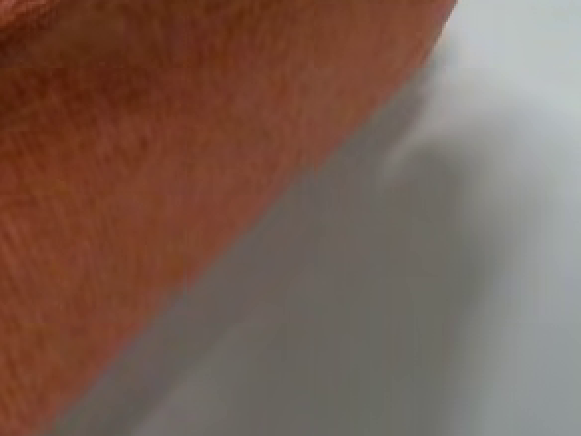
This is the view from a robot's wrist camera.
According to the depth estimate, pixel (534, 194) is 199 millimetres from the camera.
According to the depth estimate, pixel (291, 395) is 133 millimetres from the camera.
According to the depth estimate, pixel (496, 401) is 146 millimetres from the camera.
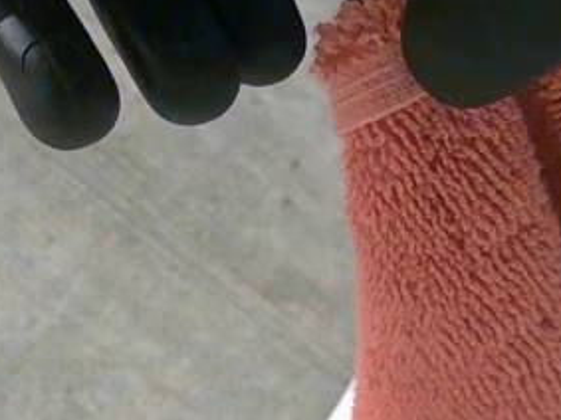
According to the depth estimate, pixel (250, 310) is 755 millimetres from the camera.
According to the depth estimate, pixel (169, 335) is 729 millimetres from the camera.
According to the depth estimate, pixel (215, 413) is 731 millimetres from the camera.
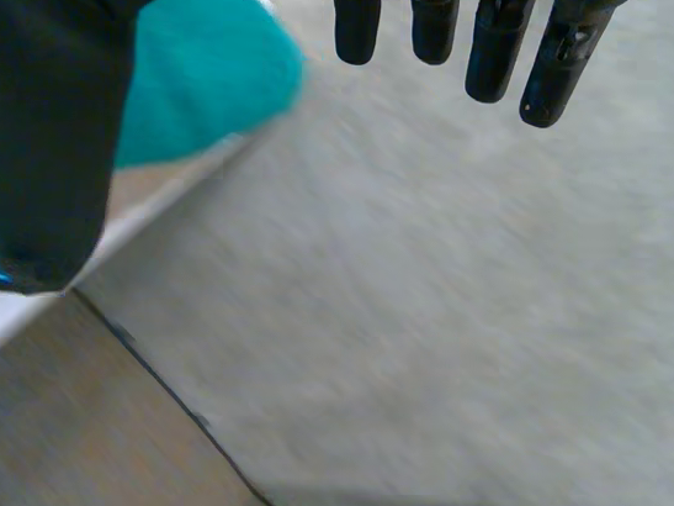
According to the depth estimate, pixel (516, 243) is 642 millimetres from the camera.
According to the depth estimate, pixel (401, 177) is 639 millimetres from the camera.
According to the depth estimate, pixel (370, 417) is 913 millimetres from the camera.
